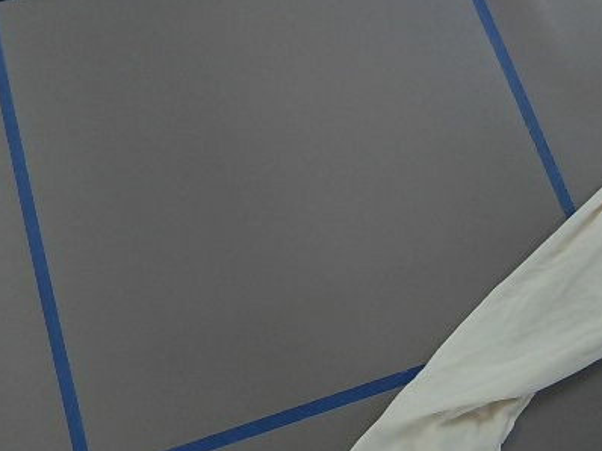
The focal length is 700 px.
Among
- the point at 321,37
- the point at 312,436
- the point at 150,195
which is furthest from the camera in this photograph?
the point at 321,37

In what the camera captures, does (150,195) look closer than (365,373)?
No

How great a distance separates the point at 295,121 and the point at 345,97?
1.81 inches

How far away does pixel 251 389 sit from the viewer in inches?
20.14

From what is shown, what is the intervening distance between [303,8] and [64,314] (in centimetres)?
31.4

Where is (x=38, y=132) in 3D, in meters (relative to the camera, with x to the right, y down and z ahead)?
(-0.207, -0.074, 0.580)

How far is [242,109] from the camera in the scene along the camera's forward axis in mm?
579

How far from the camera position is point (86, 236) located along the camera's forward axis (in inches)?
21.72

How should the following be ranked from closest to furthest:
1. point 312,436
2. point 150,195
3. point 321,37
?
1. point 312,436
2. point 150,195
3. point 321,37

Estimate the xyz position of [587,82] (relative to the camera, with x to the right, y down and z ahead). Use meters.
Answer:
(0.239, -0.120, 0.574)

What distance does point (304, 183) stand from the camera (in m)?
0.557

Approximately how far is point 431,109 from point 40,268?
32.9 centimetres

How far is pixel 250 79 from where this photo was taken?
587mm

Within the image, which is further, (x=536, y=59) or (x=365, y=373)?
(x=536, y=59)

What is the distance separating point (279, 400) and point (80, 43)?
336mm

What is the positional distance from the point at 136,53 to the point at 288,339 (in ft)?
0.884

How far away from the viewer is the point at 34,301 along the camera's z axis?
1.767 ft

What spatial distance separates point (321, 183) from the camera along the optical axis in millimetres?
557

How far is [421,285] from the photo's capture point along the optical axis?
0.529 m

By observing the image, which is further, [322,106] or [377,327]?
[322,106]

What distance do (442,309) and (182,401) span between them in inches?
7.95

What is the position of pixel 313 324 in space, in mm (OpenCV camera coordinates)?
(10, 74, 524)

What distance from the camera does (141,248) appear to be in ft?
1.795
